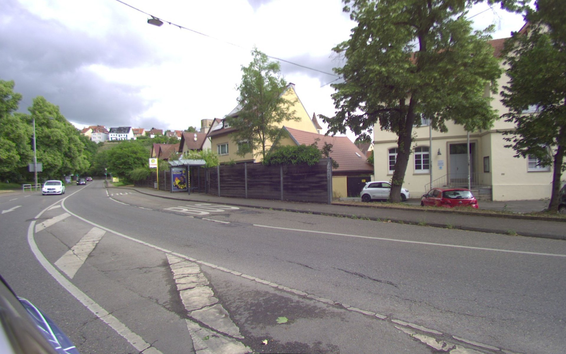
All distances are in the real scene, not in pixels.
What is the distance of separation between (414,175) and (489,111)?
11.8 m

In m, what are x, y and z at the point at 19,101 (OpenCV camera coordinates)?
(-31.35, -8.78, 35.51)

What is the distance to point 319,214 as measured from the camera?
1110 centimetres

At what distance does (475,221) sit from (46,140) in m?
59.7

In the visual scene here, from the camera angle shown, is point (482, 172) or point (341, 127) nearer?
point (341, 127)

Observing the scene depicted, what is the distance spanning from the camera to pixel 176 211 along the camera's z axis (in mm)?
14221

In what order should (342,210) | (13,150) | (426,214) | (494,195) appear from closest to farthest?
(426,214) → (342,210) → (494,195) → (13,150)

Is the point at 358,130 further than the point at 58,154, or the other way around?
the point at 58,154

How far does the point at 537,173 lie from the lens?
739 inches

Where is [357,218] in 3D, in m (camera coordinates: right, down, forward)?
(2.64, 1.39, 9.88)

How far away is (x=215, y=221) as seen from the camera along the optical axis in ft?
35.7

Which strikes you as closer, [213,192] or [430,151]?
[213,192]

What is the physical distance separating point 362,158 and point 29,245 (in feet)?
113

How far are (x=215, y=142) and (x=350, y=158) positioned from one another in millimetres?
17332

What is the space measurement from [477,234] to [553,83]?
4.55m

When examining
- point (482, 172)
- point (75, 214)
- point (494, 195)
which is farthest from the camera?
point (482, 172)

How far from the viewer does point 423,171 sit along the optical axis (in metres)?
23.6

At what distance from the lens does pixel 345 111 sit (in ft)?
49.6

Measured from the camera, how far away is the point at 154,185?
31.9 m

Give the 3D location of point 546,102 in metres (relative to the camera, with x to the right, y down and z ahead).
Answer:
(8.85, -2.36, 9.73)

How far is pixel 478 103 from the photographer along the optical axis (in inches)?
503

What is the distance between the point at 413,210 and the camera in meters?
10.6

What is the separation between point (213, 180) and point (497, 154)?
1932 cm
